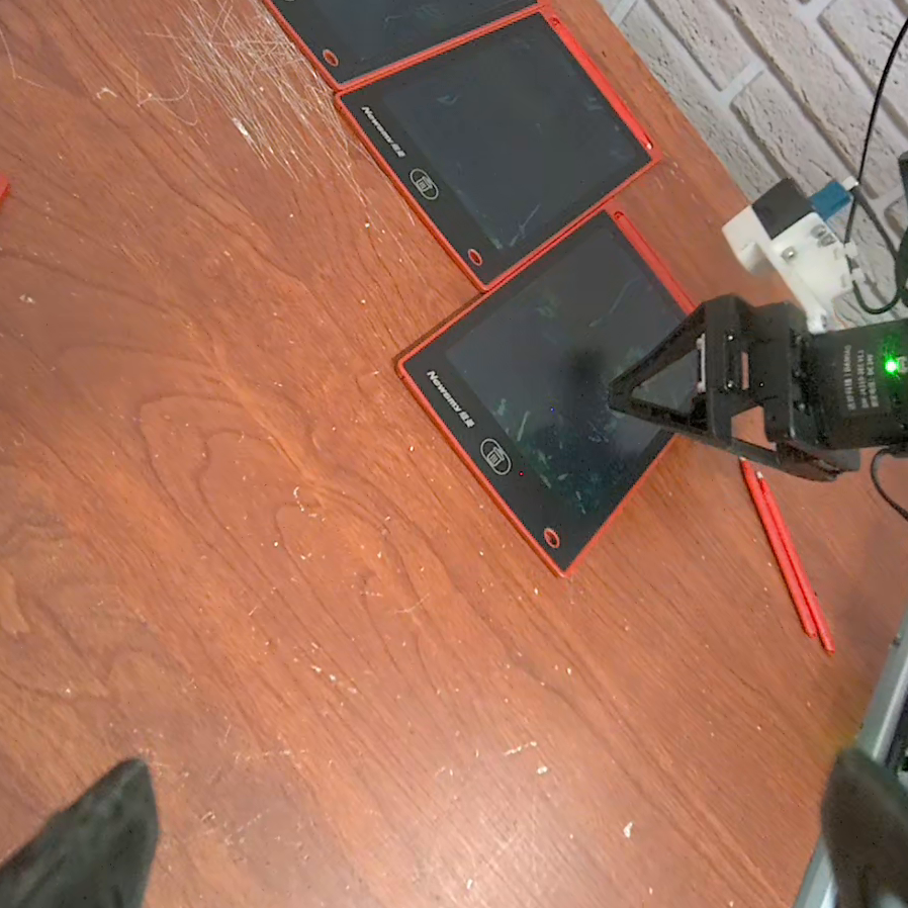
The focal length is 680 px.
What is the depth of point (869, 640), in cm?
45.7
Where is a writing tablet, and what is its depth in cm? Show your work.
Position in the image: (508, 376)
Edges: (502, 284), (645, 471)
Size in pixels = √((645 − 502)² + (471 − 284)²) = 235 px
Actual size ≈ 13.8 cm
Distance from the camera = focal length × actual size ÷ size in pixels = 680 × 13.8 ÷ 235 = 39.9 cm
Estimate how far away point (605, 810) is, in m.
0.337
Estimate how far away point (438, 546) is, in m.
0.344
